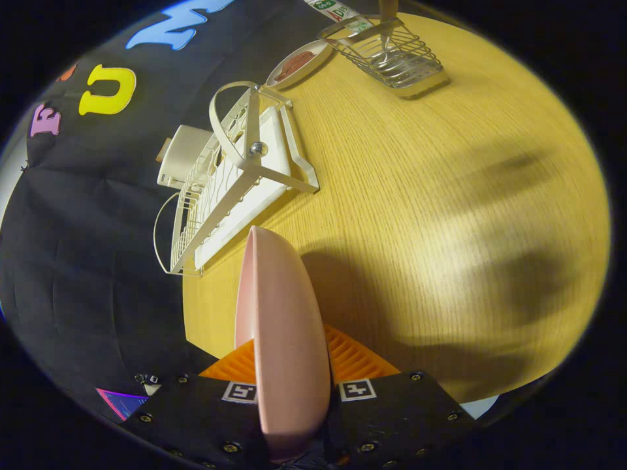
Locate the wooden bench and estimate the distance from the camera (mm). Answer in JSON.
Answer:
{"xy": [431, 215], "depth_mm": 140}

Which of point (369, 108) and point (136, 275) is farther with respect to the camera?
point (136, 275)

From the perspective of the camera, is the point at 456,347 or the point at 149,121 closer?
the point at 456,347

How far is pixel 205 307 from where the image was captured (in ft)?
1.428

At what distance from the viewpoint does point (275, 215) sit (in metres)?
0.283

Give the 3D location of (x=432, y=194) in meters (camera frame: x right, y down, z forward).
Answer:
(0.089, -0.035, 0.141)

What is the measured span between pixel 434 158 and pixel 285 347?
0.175 metres

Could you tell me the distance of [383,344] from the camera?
146 millimetres

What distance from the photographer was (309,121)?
273 mm

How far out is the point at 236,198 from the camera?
0.635ft

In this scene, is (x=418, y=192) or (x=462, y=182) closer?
(x=462, y=182)

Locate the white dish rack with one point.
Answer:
(232, 177)

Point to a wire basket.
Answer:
(392, 53)

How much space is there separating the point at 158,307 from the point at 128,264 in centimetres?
27.4

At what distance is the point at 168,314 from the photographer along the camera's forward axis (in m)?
0.779

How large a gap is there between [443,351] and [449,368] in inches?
0.73

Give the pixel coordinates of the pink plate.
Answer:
(282, 327)

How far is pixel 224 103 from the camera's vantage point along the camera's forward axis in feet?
1.852

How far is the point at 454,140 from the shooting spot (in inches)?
4.99

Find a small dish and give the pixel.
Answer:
(297, 64)

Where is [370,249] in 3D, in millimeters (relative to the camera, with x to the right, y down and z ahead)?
(48, 14, 176)

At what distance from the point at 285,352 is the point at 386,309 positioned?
108 mm
